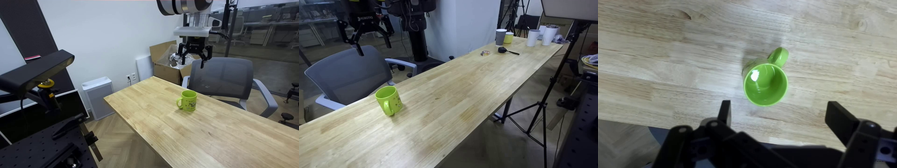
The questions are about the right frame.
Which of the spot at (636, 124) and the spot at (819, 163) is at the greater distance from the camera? The spot at (636, 124).
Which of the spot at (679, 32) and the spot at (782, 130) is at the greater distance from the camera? The spot at (782, 130).
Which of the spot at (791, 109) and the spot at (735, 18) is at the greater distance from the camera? The spot at (791, 109).
